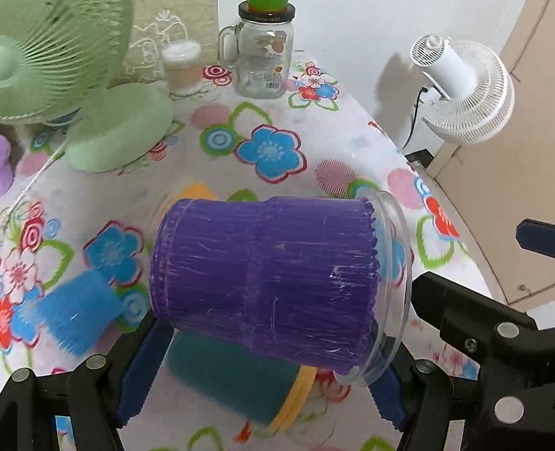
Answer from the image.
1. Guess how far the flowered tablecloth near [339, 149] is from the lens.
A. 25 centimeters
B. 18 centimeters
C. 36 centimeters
C
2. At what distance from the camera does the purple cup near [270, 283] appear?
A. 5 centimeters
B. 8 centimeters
B
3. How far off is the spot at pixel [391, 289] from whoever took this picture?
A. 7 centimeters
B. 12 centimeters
A
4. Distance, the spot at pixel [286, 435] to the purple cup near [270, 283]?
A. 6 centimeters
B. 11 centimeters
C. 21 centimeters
C
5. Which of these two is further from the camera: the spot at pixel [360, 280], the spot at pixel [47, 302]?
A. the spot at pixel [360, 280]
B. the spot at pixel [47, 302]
B
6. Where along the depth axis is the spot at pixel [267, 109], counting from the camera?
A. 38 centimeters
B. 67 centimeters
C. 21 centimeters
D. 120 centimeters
A
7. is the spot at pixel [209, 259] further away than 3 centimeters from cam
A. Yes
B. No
A
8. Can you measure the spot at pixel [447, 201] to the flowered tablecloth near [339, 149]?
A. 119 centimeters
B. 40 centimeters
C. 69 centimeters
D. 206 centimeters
A
